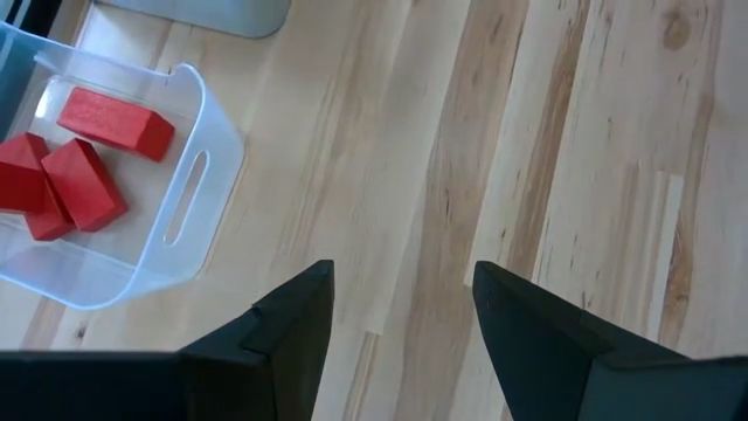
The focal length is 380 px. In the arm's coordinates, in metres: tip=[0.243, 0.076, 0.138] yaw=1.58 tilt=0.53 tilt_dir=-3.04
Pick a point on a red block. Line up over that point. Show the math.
Red block: at (105, 118)
Going straight down, the gripper lands at: (404, 280)
Error right in the image ≈ -0.201 m
Error up in the image ≈ 0.110 m
Image right, in the arm's axes = (cos(yaw), sin(yaw)) = (cos(1.58), sin(1.58)) = (-0.009, 1.000)
Image up, in the arm's axes = (-sin(yaw), cos(yaw)) = (-1.000, -0.009)
Move = error right · image right + error up · image up = -0.201 · (-0.009, 1.000) + 0.110 · (-1.000, -0.009) = (-0.108, -0.202) m
Goal = tip + move = (0.243, 0.076) + (-0.108, -0.202) = (0.135, -0.126) m
Distance to move = √((-0.108)² + (-0.202)²) = 0.229 m
Lined up before the move (within 0.02 m)? 0.229 ≥ 0.02, so no
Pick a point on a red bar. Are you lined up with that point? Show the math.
Red bar: at (25, 150)
Going straight down, the gripper lands at: (404, 280)
Error right in the image ≈ -0.266 m
Error up in the image ≈ 0.092 m
Image right, in the arm's axes = (cos(yaw), sin(yaw)) = (cos(1.58), sin(1.58)) = (-0.009, 1.000)
Image up, in the arm's axes = (-sin(yaw), cos(yaw)) = (-1.000, -0.009)
Move = error right · image right + error up · image up = -0.266 · (-0.009, 1.000) + 0.092 · (-1.000, -0.009) = (-0.090, -0.267) m
Goal = tip + move = (0.243, 0.076) + (-0.090, -0.267) = (0.153, -0.191) m
Distance to move = √((-0.090)² + (-0.267)²) = 0.282 m
Lined up (within 0.02 m)? 0.282 ≥ 0.02, so no
